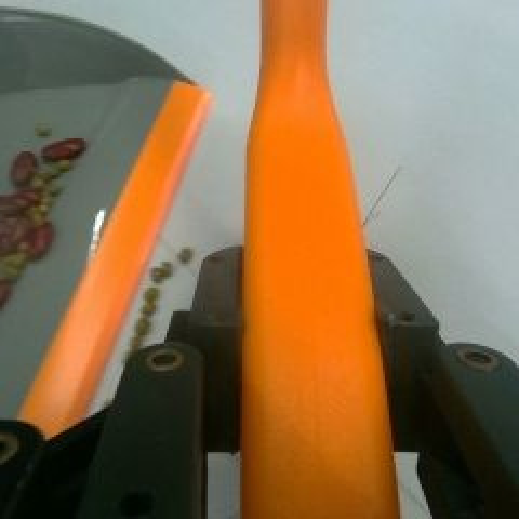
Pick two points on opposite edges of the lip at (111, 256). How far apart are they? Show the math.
Real size: about 2.0 cm
Edge pixels: (94, 249), (144, 271)
Apparent size = sqrt((144 - 94)^2 + (271 - 249)^2) = 55 px
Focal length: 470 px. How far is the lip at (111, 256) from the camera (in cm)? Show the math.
Distance from the camera = focal length * real size / apparent size = 470 * 2.0 / 55 = 17.1 cm
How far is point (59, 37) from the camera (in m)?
0.226
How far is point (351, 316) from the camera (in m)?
0.082
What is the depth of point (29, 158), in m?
0.193
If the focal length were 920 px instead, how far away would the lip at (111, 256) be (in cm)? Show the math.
Distance from the camera = focal length * real size / apparent size = 920 * 2.0 / 55 = 33.5 cm
